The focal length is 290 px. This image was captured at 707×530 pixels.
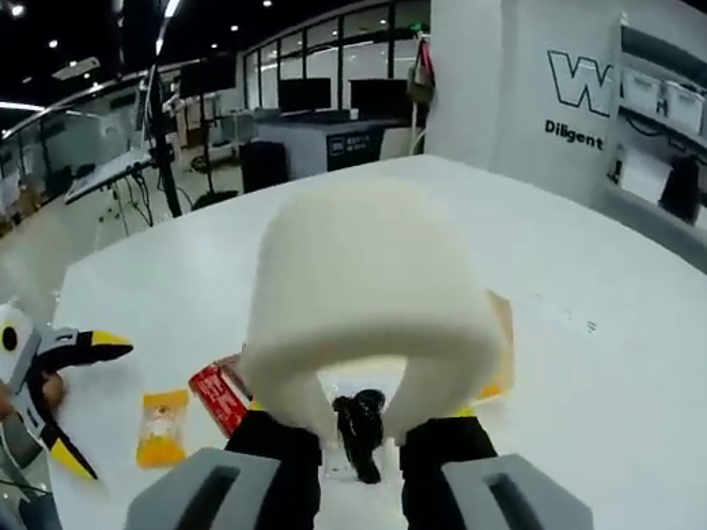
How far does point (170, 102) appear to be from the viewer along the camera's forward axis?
315.7 centimetres

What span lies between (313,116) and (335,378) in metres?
2.57

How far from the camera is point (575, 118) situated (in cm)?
156.2

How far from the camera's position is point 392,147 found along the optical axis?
230.1 centimetres

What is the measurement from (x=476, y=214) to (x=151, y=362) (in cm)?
60.6

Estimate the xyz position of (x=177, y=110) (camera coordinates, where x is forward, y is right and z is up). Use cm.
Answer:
(322.7, -263.1, 227.0)

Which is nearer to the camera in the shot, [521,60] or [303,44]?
[521,60]

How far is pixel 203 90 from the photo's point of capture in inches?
74.33

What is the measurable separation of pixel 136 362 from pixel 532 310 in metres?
0.48

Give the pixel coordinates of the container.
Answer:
[499, 349]

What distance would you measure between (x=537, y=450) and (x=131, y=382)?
393mm

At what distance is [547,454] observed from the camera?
16.2cm

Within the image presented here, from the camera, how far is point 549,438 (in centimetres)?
17.4

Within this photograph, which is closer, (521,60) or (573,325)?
(573,325)

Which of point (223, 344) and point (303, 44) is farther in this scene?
point (303, 44)

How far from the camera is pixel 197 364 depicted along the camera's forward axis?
250 millimetres

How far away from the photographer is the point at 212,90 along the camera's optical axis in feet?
6.28

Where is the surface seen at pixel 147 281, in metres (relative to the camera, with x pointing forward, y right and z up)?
(0.358, -0.315, -0.028)
